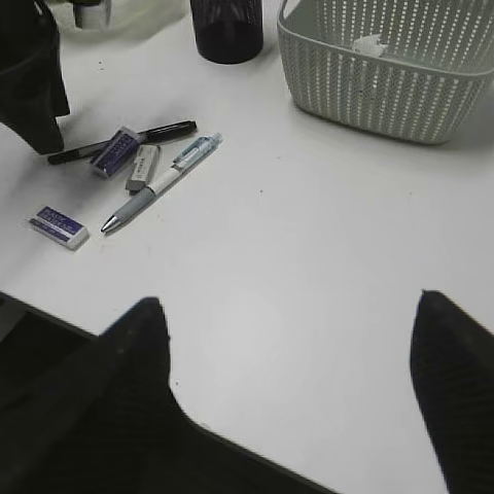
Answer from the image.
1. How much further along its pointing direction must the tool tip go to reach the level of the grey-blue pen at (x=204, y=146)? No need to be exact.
About 36 centimeters.
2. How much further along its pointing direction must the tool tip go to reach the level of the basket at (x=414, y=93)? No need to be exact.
About 34 centimeters.
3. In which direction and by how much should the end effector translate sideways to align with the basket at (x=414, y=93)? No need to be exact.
Right by 11 centimeters.
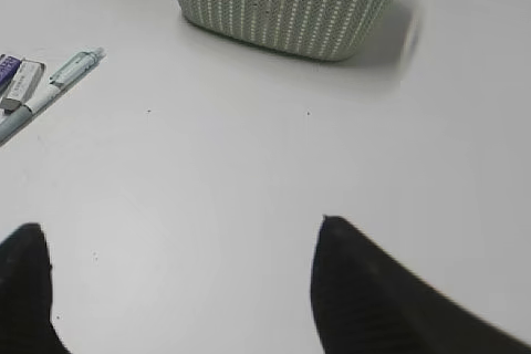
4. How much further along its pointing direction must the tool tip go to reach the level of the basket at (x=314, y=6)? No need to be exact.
About 34 centimeters.
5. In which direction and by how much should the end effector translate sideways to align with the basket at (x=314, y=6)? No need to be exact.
Right by 11 centimeters.
